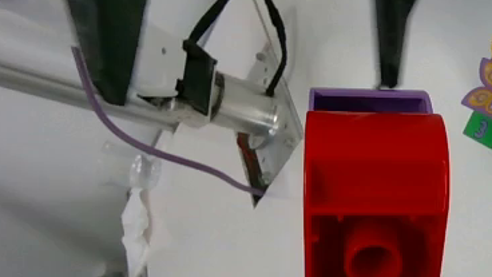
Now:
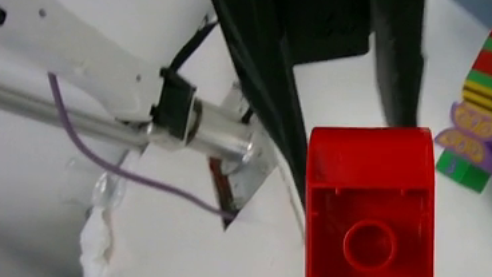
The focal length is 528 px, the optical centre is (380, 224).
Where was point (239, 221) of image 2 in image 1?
[269, 197]
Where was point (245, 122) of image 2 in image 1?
[269, 94]
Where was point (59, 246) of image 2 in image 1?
[104, 228]
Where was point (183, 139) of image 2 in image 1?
[207, 115]
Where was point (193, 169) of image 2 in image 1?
[221, 145]
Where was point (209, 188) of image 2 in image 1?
[238, 164]
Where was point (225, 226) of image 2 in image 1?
[254, 203]
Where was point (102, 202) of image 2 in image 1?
[139, 183]
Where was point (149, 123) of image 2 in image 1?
[171, 99]
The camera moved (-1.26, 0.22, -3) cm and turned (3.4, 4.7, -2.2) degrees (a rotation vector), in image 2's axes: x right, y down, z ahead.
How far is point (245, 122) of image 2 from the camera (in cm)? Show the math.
In image 1: (269, 94)
Lens distortion: small
Corrected for the turn = (269, 94) rotated by (-3.4, -4.7, 2.2) degrees = (229, 119)
Disparity in x = 229 - 245 = -16 px
Pixels from centre = 229 - 380 = -151 px
Depth = (focal length * move right - pixels from centre * move ahead) / disparity = (528 * (-1.26) - (-151) * (-3)) / (-16) = (-665.28 - 453) / (-16) = -1118.28 / (-16) = 69.9 cm
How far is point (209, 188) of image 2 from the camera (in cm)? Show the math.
In image 1: (238, 164)
Lens distortion: small
Corrected for the turn = (238, 164) rotated by (-3.4, -4.7, 2.2) degrees = (193, 188)
Disparity in x = 193 - 209 = -16 px
Pixels from centre = 193 - 380 = -187 px
Depth = (focal length * move right - pixels from centre * move ahead) / disparity = (528 * (-1.26) - (-187) * (-3)) / (-16) = (-665.28 - 561) / (-16) = -1226.28 / (-16) = 76.6 cm
